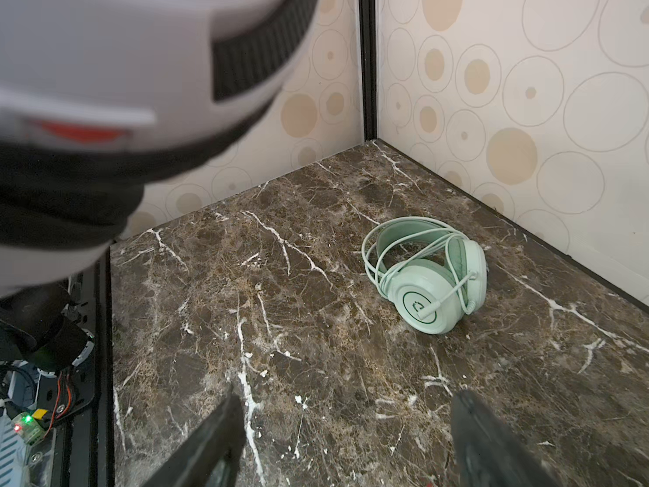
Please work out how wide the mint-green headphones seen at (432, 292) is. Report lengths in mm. 146 millimeters
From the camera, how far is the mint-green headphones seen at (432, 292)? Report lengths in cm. 37.7 centimeters
